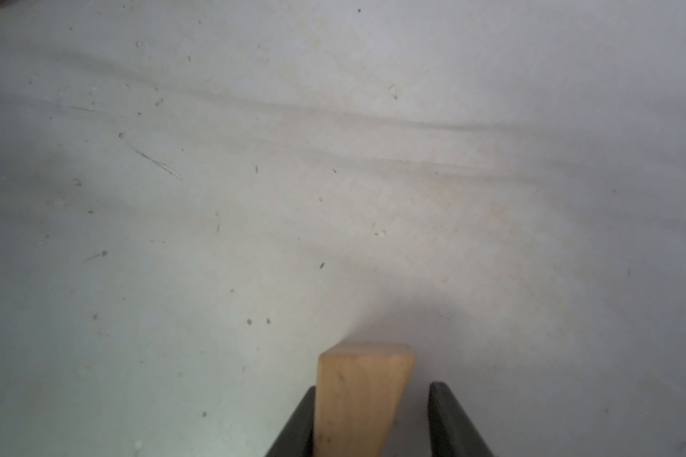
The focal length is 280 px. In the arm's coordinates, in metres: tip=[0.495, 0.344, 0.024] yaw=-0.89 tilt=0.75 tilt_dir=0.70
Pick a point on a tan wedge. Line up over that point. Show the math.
Tan wedge: at (361, 408)
Where the gripper would land: (377, 401)
Gap right in the image ≈ -0.004 m
Gap up in the image ≈ 0.003 m
Image right, in the arm's axes = (cos(yaw), sin(yaw)) = (cos(-0.89), sin(-0.89)) = (0.629, -0.777)
Image up, in the arm's axes = (-sin(yaw), cos(yaw)) = (0.777, 0.629)
Move = gap right × image right + gap up × image up = -0.004 × (0.629, -0.777) + 0.003 × (0.777, 0.629) = (0.000, 0.005) m
Goal = tip + move = (0.495, 0.344) + (0.000, 0.005) = (0.495, 0.349) m
Distance to move = √(0.000² + 0.005²) = 0.005 m
Lined up before the move (within 0.02 m)? 0.005 < 0.02, so yes
